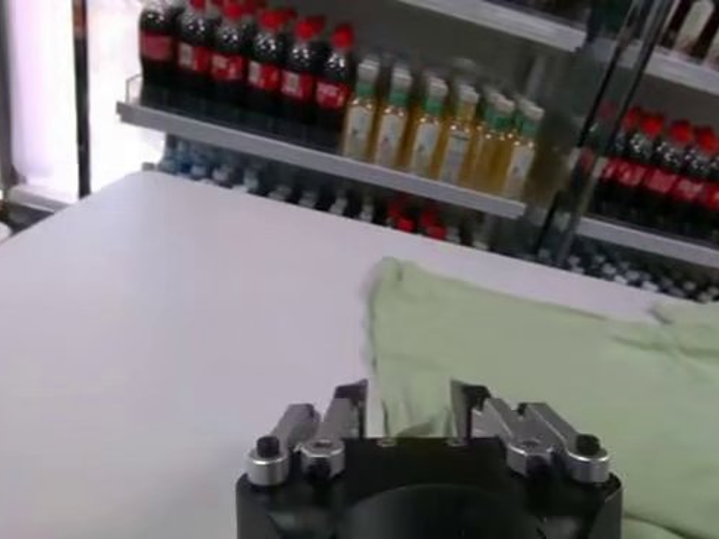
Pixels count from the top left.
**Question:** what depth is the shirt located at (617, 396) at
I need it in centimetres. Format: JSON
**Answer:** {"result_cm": 36.8}

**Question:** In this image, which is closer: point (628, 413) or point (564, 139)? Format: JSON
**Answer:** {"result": "point (628, 413)"}

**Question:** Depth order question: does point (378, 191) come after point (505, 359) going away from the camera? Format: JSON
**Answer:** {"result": true}

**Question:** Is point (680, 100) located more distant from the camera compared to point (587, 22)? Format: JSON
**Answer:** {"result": true}

